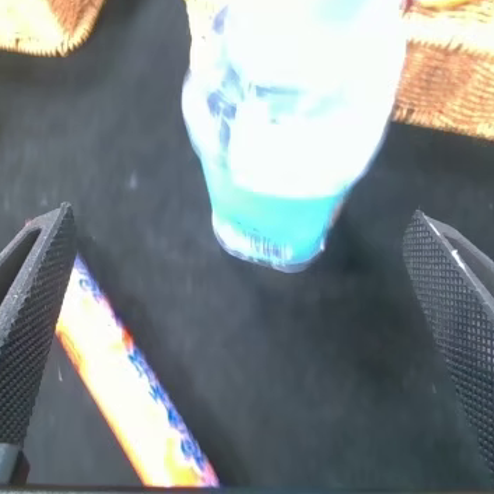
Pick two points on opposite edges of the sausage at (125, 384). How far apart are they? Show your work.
Actual span ≈ 2.9 cm
Edges: (95, 403), (150, 369)
Span in the image = √((150 − 95)² + (403 − 369)²) = 65 px
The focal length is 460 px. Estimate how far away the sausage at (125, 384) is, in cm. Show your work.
Depth = focal length × actual span / span in the image = 460 × 2.9 / 65 = 20.5 cm
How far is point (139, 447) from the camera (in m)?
0.197
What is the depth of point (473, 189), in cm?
23.2
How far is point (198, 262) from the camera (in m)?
0.239
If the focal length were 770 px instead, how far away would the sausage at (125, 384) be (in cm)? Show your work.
Depth = focal length × actual span / span in the image = 770 × 2.9 / 65 = 34.4 cm
